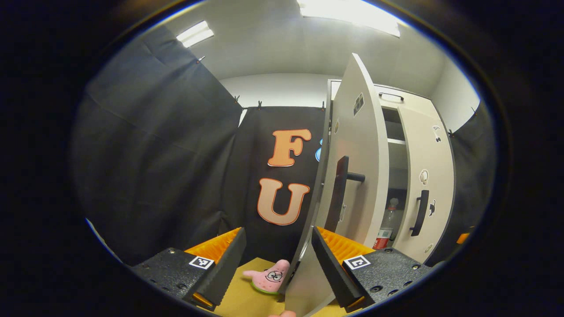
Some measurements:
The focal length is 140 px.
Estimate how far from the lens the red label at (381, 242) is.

~0.316 metres.

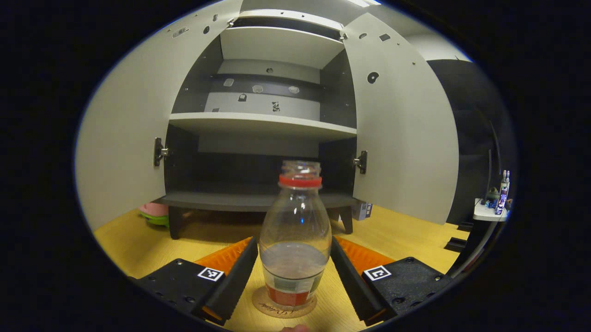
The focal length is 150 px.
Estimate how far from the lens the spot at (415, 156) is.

~0.201 metres.

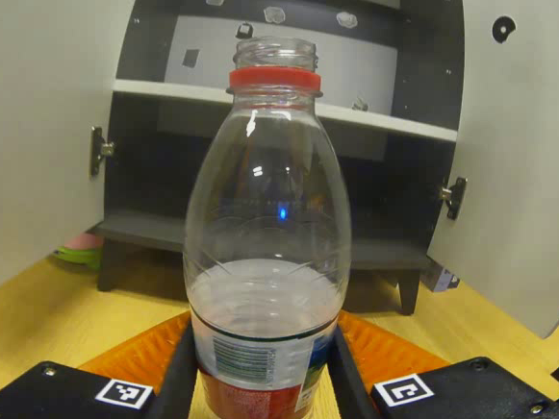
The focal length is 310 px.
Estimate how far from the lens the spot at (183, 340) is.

~0.115 metres.

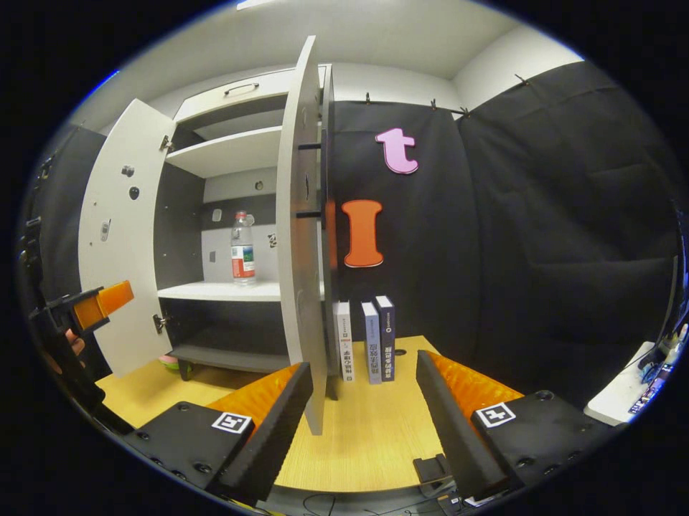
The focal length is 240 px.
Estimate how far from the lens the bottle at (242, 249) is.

~0.546 metres.

